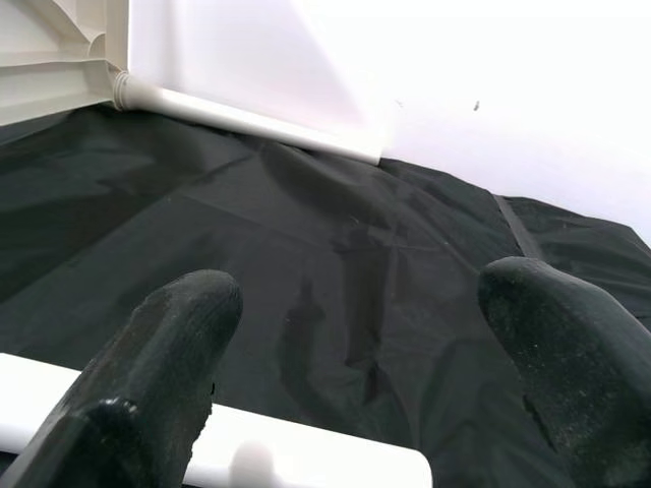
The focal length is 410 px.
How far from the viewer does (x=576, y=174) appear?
0.525 meters

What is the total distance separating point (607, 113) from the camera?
497 millimetres

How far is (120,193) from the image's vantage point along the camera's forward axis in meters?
0.327

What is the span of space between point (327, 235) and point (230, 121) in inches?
11.86

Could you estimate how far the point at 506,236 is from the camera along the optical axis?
41.3cm

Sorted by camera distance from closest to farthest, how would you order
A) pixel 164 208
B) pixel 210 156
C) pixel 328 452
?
pixel 328 452 → pixel 164 208 → pixel 210 156

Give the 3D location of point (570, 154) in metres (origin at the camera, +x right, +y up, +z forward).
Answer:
(0.316, 0.107, 0.520)

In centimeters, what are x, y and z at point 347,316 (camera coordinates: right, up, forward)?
(1.6, -4.9, 25.7)

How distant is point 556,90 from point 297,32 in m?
0.337

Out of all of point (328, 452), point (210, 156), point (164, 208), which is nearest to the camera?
point (328, 452)

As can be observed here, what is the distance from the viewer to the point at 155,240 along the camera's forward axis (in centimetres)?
28.3

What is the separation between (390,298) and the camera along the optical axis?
27.9 cm

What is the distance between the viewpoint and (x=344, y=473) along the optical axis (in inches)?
5.56

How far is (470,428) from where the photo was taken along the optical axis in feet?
0.652

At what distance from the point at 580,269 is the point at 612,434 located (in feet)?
1.225

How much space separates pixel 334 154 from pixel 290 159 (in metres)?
0.089

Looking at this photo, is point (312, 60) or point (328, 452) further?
point (312, 60)

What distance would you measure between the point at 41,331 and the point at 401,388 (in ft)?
0.593

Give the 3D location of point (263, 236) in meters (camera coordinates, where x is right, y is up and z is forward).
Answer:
(-0.045, 0.001, 0.320)

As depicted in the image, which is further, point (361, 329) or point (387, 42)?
point (387, 42)

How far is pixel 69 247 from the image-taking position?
0.839 ft

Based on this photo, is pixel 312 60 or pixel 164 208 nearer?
pixel 164 208

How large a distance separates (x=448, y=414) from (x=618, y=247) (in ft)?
1.152
